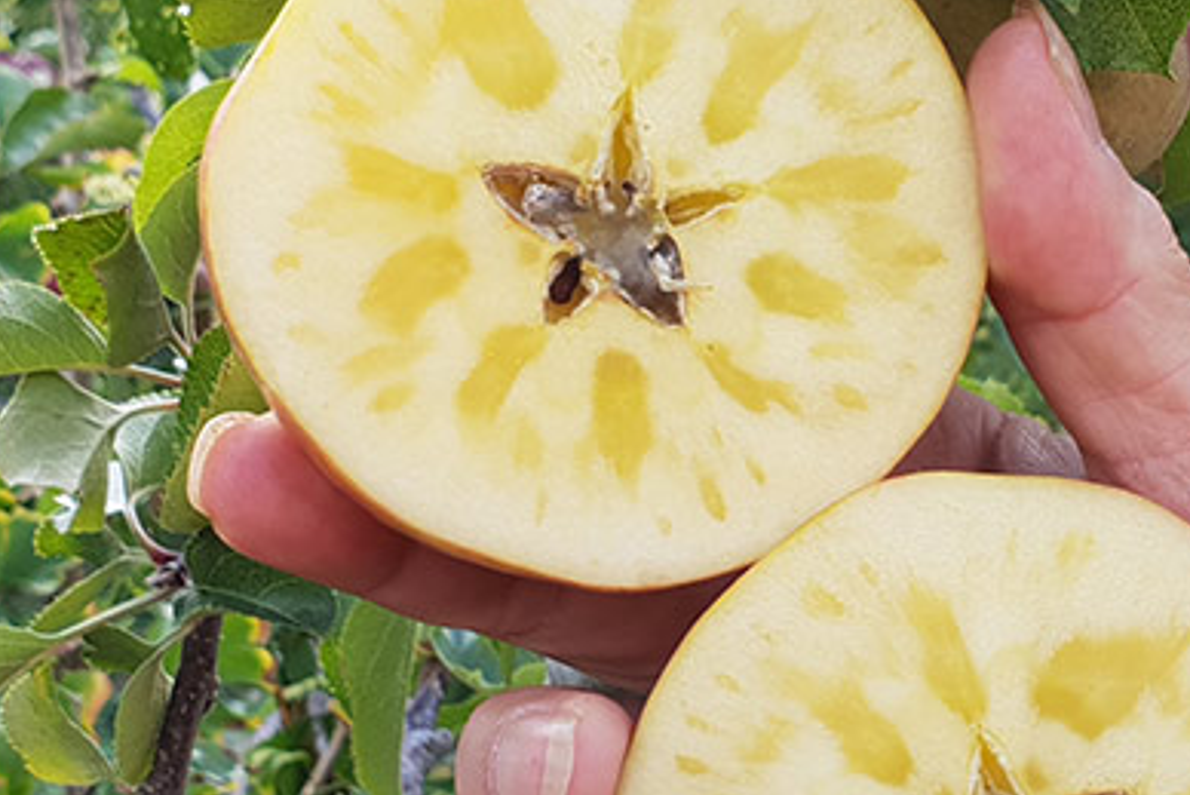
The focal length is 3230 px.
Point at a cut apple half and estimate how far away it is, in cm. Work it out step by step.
Pixel: (599, 207)
Edge pixels: (243, 72), (967, 348)
Size in the image = sqrt((967 - 243)**2 + (348 - 72)**2) = 775 px
Physical size ~ 8.5 cm
Distance = focal length * physical size / size in the image = 3230 * 8.5 / 775 = 35.4 cm
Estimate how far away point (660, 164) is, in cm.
35.7
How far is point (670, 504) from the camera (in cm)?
35.4
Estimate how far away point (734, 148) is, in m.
0.357
